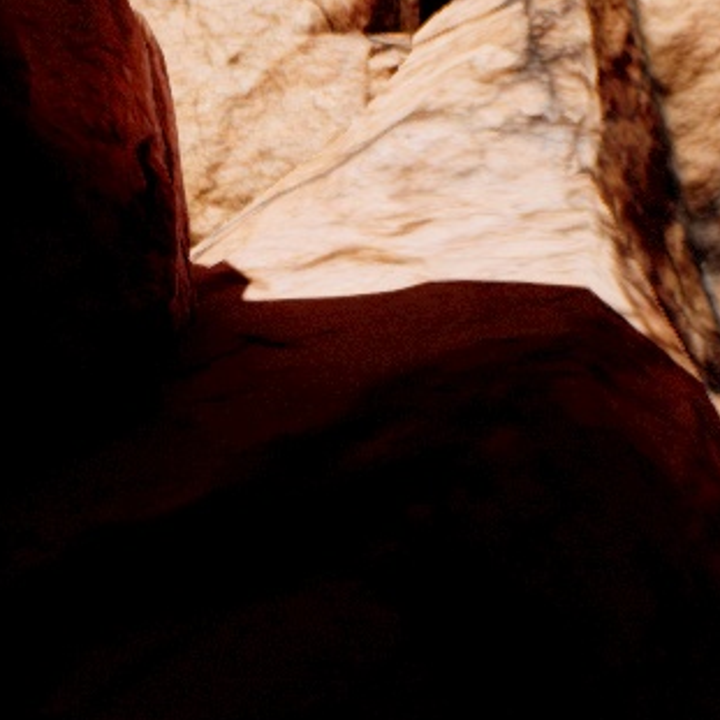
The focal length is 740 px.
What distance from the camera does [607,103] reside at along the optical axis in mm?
12955

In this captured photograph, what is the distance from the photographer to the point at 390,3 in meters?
16.6

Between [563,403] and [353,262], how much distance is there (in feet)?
11.4

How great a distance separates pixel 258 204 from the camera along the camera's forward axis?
11.5 m

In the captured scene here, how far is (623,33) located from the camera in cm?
1429

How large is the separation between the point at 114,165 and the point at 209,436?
1898mm

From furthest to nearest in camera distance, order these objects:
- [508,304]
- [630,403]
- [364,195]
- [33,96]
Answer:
[364,195] > [508,304] > [630,403] > [33,96]

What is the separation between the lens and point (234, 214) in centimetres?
1213

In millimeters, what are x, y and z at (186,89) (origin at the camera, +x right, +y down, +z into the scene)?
(-3220, -4969, 13164)

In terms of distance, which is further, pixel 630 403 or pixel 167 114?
pixel 167 114

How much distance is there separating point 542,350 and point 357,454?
5.64ft

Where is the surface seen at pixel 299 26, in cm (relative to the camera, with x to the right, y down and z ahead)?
(-128, -652, 1451)

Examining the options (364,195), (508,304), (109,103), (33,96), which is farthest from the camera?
(364,195)

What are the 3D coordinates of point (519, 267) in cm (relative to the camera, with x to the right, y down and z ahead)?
(140, -88, 737)

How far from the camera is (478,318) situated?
6151mm

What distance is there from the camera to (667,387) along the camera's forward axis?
6318mm

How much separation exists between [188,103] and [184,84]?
0.52m

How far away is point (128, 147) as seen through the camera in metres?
4.72

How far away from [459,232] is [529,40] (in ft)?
19.6

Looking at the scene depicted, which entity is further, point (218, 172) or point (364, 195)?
point (218, 172)

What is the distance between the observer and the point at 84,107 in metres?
4.48

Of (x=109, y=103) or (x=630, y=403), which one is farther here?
(x=630, y=403)

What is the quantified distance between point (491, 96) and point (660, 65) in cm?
434
